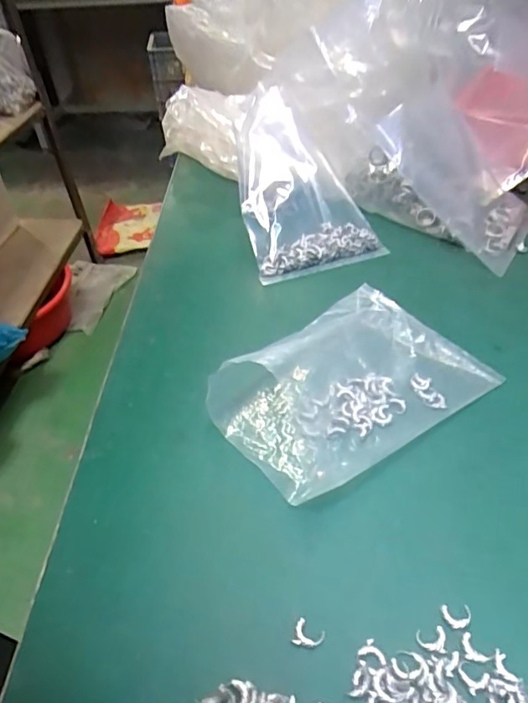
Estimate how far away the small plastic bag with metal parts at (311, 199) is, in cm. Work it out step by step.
Opposite edges: (272, 86), (325, 270)
Physical span ≈ 21.2 cm
Span in the image = √((325 − 272)² + (270 − 86)²) = 191 px
Focal length ≈ 490 px
Distance from the camera = focal length × physical span ÷ span in the image = 490 × 21.2 ÷ 191 = 54.4 cm
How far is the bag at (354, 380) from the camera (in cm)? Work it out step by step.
Opposite edges: (207, 410), (502, 378)
Physical span ≈ 22.3 cm
Span in the image = √((502 − 207)² + (410 − 378)²) = 297 px
Distance from the camera = focal length × physical span ÷ span in the image = 490 × 22.3 ÷ 297 = 36.8 cm
